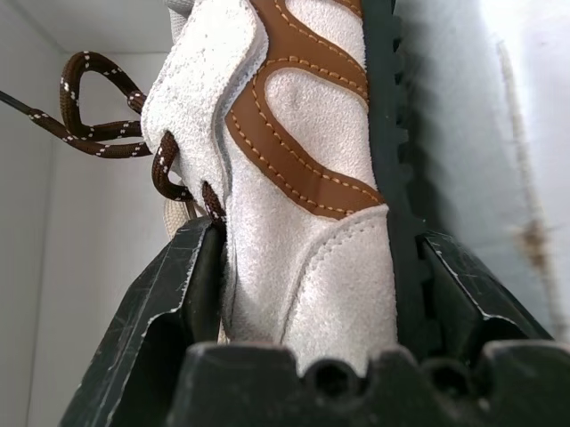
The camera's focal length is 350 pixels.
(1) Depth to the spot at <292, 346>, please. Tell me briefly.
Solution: Approximately 0.075 m.
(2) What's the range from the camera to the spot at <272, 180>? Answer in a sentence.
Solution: The spot at <272, 180> sits about 0.081 m away.
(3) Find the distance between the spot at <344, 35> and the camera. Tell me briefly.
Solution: Estimated at 0.096 m.
